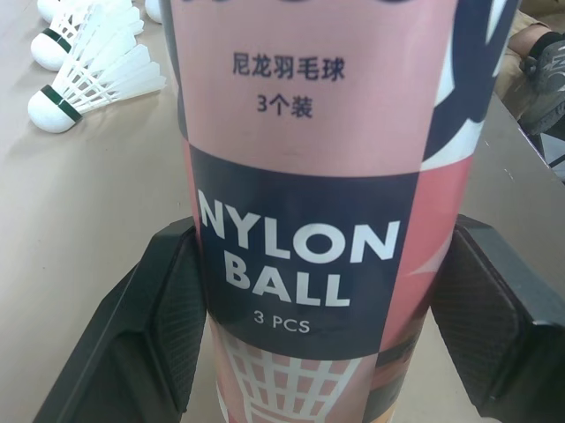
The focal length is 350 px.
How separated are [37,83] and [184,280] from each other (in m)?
0.267

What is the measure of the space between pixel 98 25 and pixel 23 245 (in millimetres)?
143

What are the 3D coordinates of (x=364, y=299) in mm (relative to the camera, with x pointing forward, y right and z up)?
(62, 14, -16)

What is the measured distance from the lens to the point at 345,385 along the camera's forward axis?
7.2cm

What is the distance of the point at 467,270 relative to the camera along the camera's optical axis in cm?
6.9

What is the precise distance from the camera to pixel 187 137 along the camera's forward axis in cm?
6.5

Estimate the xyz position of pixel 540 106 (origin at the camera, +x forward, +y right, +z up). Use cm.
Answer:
(71.9, 53.5, 21.7)

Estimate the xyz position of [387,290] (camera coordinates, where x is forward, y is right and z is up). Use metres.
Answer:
(0.063, 0.019, -0.014)

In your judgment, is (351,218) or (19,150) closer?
(351,218)

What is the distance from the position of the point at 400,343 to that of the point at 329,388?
0.69 inches

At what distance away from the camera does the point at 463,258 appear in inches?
2.75

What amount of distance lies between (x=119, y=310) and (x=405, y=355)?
60mm

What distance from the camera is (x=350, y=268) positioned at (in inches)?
2.33

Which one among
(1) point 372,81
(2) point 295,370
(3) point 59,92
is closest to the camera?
(1) point 372,81

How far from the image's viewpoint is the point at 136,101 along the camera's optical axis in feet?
0.805

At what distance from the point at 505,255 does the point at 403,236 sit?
23mm

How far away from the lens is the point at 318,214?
0.183 ft

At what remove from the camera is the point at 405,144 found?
2.08 inches

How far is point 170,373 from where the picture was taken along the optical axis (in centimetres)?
6.5

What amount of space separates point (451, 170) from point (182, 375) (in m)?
0.064

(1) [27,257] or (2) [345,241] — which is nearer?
(2) [345,241]

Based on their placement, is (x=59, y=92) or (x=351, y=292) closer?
(x=351, y=292)

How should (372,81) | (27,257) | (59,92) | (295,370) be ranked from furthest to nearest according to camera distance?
(59,92)
(27,257)
(295,370)
(372,81)
